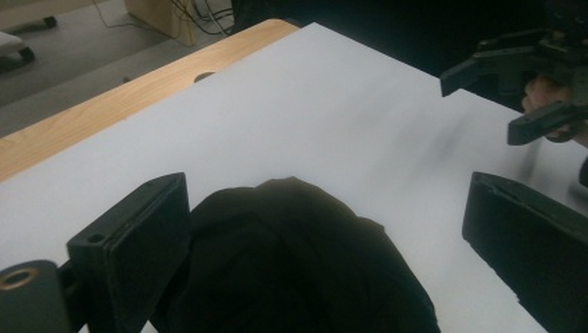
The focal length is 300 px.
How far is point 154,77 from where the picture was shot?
47.1 cm

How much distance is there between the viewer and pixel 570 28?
0.25 metres

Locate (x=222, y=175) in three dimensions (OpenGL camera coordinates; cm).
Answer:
(-8.0, -1.0, -33.5)

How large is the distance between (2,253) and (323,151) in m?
0.33

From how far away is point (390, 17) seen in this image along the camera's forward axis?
1040 millimetres

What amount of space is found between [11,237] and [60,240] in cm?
4.2

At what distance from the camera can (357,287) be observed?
197 mm

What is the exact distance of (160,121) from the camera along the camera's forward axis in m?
0.38

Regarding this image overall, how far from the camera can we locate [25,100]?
127.0 centimetres

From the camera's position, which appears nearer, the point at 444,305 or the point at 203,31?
the point at 444,305

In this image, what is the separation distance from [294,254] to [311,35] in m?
0.48

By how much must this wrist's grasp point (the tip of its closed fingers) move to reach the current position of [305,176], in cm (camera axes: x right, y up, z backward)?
(0.3, -0.4, -23.0)

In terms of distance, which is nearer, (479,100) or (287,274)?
(287,274)

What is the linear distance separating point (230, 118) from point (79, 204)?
19.2cm

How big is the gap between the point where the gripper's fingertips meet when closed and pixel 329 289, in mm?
102

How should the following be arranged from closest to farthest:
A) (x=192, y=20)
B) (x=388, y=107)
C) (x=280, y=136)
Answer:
(x=280, y=136), (x=388, y=107), (x=192, y=20)

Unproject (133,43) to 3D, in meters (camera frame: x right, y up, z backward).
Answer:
(-0.868, 0.665, -1.616)

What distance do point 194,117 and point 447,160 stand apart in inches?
12.88

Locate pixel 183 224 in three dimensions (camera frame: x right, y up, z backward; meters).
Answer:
(-0.032, -0.017, -0.087)

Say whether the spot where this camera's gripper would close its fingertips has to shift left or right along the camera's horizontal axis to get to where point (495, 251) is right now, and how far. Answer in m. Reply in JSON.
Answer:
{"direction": "right", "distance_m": 0.045}

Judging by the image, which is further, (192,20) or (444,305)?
(192,20)

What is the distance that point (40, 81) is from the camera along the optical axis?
4.452 feet

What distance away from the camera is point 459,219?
1.053ft

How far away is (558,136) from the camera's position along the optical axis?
30.1 centimetres

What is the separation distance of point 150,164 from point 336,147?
0.22 metres

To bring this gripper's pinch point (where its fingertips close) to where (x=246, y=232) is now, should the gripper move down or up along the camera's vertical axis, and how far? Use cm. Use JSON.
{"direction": "down", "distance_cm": 3.0}

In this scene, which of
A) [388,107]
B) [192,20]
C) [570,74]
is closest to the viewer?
[570,74]
